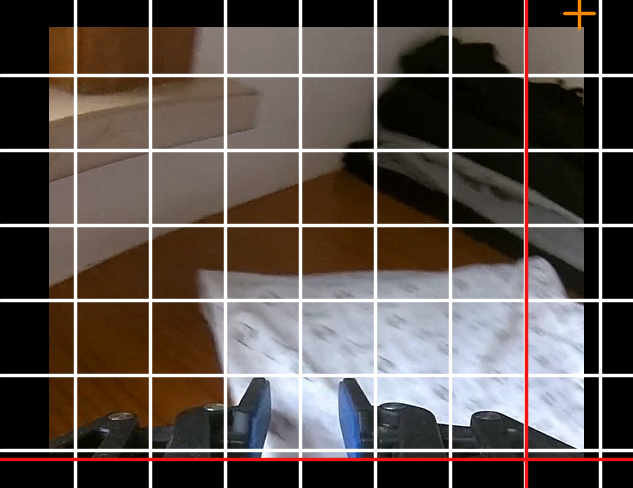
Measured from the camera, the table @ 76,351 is 190 mm away.
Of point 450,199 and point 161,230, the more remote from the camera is point 450,199.
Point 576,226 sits 437 mm from the camera.
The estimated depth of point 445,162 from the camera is 477 mm.
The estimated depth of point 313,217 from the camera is 376 mm.
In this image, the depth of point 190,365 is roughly 206 mm.
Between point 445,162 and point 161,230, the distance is 328 mm.
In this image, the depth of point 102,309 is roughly 219 mm.
